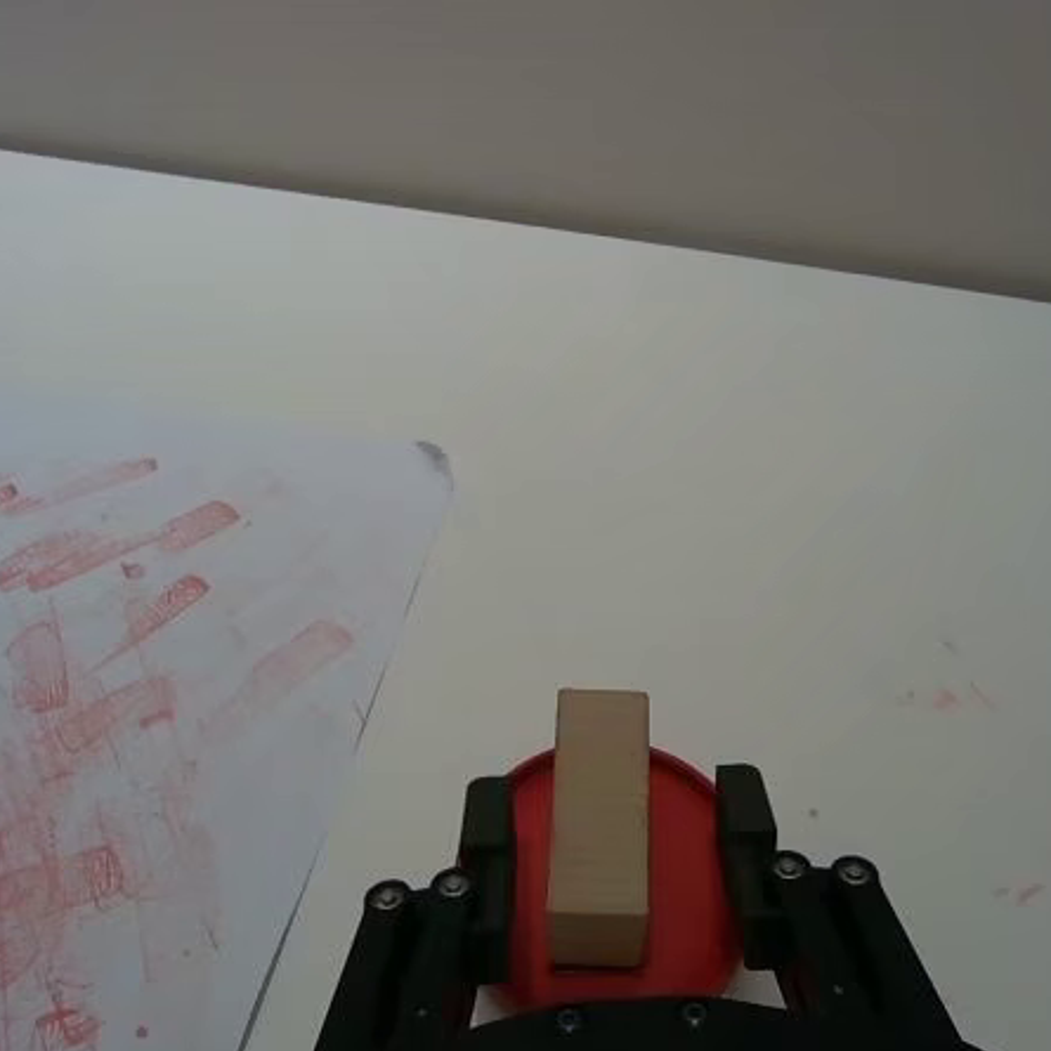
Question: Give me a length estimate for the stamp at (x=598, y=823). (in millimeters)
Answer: Approximately 47 mm.

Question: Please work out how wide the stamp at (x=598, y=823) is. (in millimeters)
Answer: Approximately 16 mm.

